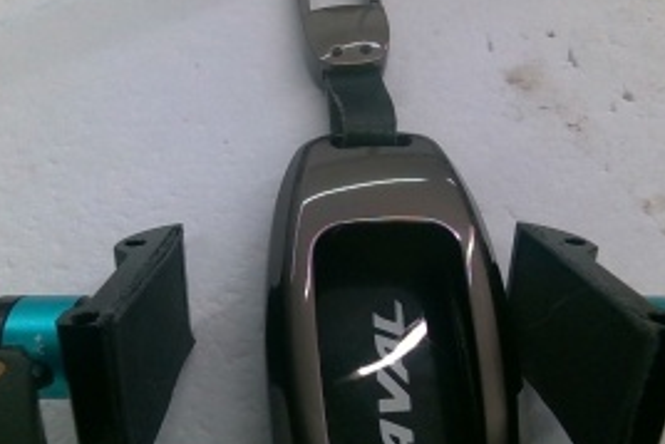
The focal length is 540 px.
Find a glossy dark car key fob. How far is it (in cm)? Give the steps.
Position in the image: (393, 385)
Opposite edges: (271, 264), (489, 254)
Size in pixels = sqrt((489 - 271)^2 + (264 - 254)^2) = 218 px
True size: about 3.5 cm
Distance = focal length * true size / size in pixels = 540 * 3.5 / 218 = 8.7 cm
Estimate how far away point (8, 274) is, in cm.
11.1
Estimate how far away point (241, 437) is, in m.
0.097
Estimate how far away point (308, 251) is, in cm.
8.6
